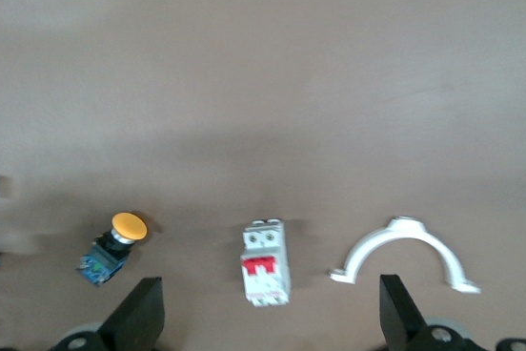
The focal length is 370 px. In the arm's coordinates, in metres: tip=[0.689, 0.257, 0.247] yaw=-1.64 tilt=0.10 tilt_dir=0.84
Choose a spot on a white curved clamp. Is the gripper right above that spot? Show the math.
White curved clamp: pixel (402, 227)
Going straight down, the gripper lands at: (301, 190)
Offset right in the picture ~ 0.108 m
Offset up in the picture ~ -0.039 m
Picture right, in the arm's axes = (cos(yaw), sin(yaw)) = (cos(-1.64), sin(-1.64)) = (-0.069, -0.998)
Picture up, in the arm's axes = (-sin(yaw), cos(yaw)) = (0.998, -0.069)
Move = offset right * picture right + offset up * picture up = 0.108 * (-0.069, -0.998) + (-0.039) * (0.998, -0.069) = (-0.046, -0.105) m
New position = tip + move = (0.689, 0.257) + (-0.046, -0.105) = (0.643, 0.152) m
Length of the move = sqrt((-0.046)**2 + (-0.105)**2) = 0.115 m
Lined up (within 0.02 m)? 0.115 >= 0.02, so no
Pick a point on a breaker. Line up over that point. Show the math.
Breaker: pixel (265, 265)
Going straight down, the gripper lands at: (301, 190)
Offset right in the picture ~ -0.032 m
Offset up in the picture ~ -0.061 m
Picture right, in the arm's axes = (cos(yaw), sin(yaw)) = (cos(-1.64), sin(-1.64)) = (-0.069, -0.998)
Picture up, in the arm's axes = (-sin(yaw), cos(yaw)) = (0.998, -0.069)
Move = offset right * picture right + offset up * picture up = -0.032 * (-0.069, -0.998) + (-0.061) * (0.998, -0.069) = (-0.059, 0.036) m
New position = tip + move = (0.689, 0.257) + (-0.059, 0.036) = (0.630, 0.293) m
Length of the move = sqrt((-0.059)**2 + 0.036**2) = 0.069 m
Already lined up (within 0.02 m)? 0.069 >= 0.02, so no
